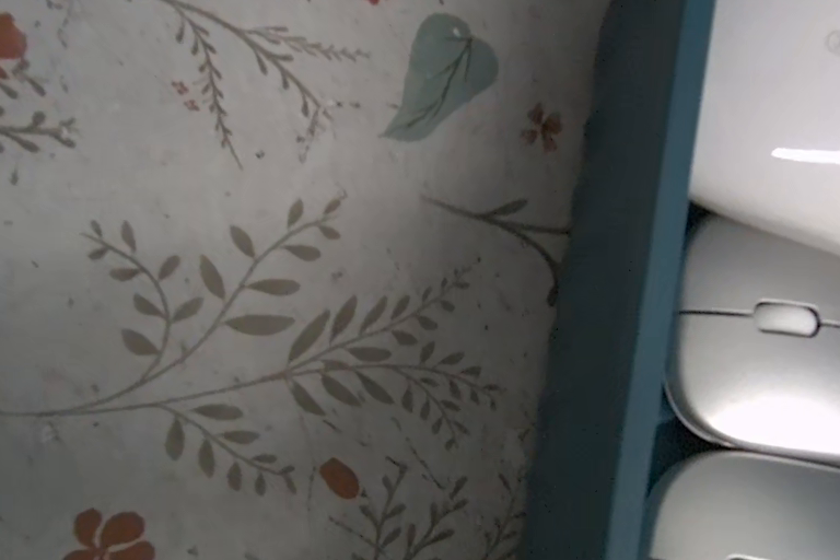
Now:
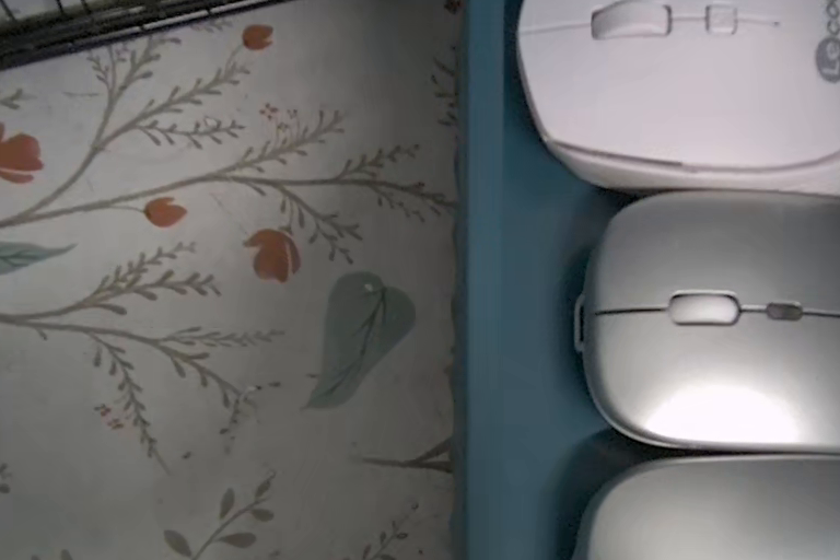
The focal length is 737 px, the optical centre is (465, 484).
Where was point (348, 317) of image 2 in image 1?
[434, 57]
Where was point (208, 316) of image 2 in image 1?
[296, 19]
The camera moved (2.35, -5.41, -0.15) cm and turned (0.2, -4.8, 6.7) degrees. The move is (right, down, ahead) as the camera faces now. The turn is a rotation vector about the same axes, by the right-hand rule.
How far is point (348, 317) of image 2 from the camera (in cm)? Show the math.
Match in image 1: (434, 57)
Lens distortion: small, but non-square pixels can throw off triangulation
Depth by eye ≈ 17.0 cm
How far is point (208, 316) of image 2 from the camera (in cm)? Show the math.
Match in image 1: (296, 19)
Lens distortion: small, but non-square pixels can throw off triangulation
Depth by eye ≈ 16.3 cm
